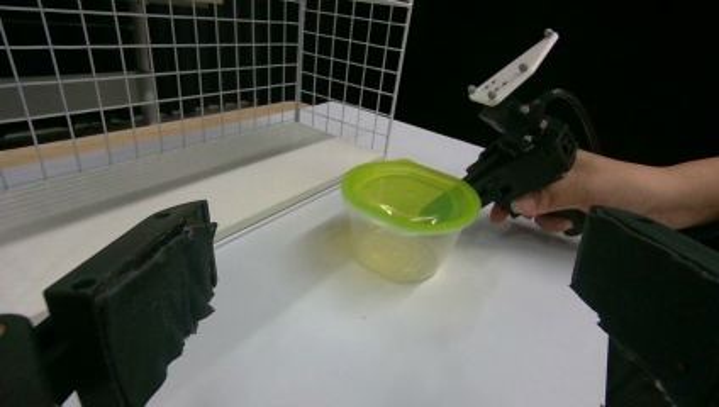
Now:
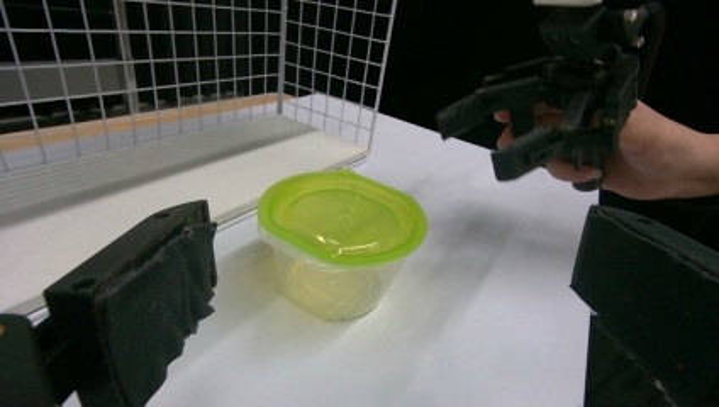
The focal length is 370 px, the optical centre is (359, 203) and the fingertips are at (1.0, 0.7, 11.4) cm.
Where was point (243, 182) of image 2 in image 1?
[264, 187]
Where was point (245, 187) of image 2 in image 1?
[266, 192]
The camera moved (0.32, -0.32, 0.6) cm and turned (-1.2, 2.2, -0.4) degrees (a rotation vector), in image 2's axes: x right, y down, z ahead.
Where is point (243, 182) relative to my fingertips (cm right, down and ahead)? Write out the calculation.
In image 1: (264, 187)
Lens distortion: small
Without the rotation = (264, 187) rotated by (1.2, -2.2, 0.4) degrees = (249, 178)
Parallax in x = 249 - 243 = 6 px, too small to triangulate
Estimated depth ≈ 34.2 cm
Right of the camera = (x - centre x) · depth / focal length = (243 - 359) · 34.2 / 370 = -10.7 cm
Down from the camera = (y - centre y) · depth / focal length = (182 - 203) · 34.2 / 370 = -1.9 cm
From the fingertips = (right, down, depth) - fingertips = (-10.7, -1.9, 34.2) - (1.0, 0.7, 11.4) = (-11.7, -2.6, 22.8) cm
Between the fingers? no
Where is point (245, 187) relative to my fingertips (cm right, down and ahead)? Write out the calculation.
In image 1: (266, 192)
Lens distortion: small
Without the rotation = (266, 192) rotated by (1.2, -2.2, 0.4) degrees = (251, 183)
Parallax in x = 251 - 245 = 6 px, too small to triangulate
Estimated depth ≈ 33.5 cm
Right of the camera = (x - centre x) · depth / focal length = (245 - 359) · 33.5 / 370 = -10.3 cm
Down from the camera = (y - centre y) · depth / focal length = (187 - 203) · 33.5 / 370 = -1.4 cm
From the fingertips = (right, down, depth) - fingertips = (-10.3, -1.4, 33.5) - (1.0, 0.7, 11.4) = (-11.3, -2.1, 22.1) cm
Between the fingers? no
